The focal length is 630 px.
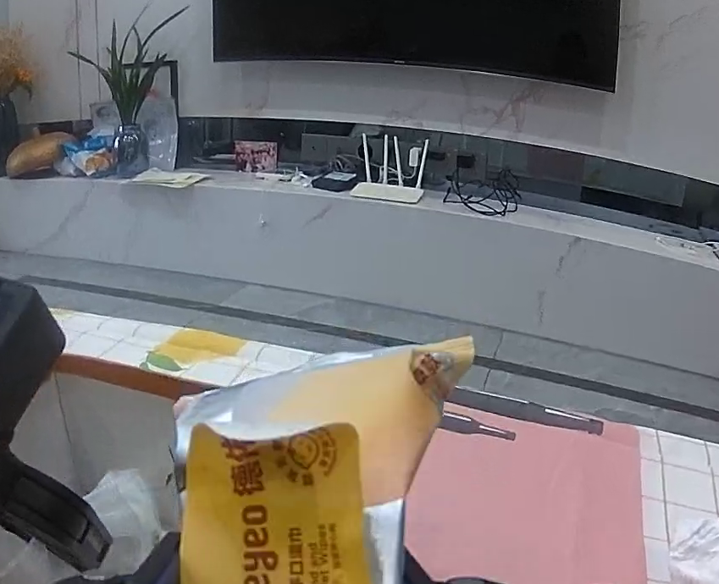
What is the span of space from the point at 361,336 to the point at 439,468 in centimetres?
117.5

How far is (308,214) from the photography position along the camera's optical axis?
1.776m

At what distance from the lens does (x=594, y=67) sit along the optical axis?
1556 millimetres

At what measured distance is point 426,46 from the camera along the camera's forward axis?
5.499 feet

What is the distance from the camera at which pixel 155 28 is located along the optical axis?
1974 mm

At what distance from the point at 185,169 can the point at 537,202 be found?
1152 mm

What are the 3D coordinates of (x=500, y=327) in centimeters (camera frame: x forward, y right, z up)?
(170.2, 38.4, -8.7)

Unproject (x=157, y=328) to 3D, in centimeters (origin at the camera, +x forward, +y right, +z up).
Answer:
(64.1, -21.0, -3.5)

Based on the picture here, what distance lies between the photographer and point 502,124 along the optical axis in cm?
178.3

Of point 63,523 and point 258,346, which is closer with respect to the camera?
point 63,523

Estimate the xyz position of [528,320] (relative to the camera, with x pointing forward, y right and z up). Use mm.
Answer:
(1671, 455, -66)

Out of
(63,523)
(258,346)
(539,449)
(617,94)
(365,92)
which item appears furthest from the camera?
(365,92)

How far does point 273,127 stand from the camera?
2.006 metres

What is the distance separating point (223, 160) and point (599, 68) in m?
1.235

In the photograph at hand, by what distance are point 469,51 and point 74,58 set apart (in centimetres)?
142.2

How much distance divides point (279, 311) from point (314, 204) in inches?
12.34

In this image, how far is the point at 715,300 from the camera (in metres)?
1.480

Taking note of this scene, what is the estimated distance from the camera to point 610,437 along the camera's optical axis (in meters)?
0.498

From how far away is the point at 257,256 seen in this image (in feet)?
6.117

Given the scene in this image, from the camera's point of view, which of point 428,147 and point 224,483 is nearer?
point 224,483

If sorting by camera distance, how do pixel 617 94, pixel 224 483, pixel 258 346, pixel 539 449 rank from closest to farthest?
pixel 224 483, pixel 539 449, pixel 258 346, pixel 617 94

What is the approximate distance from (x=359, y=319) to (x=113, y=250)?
0.900m

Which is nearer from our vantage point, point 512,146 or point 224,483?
point 224,483
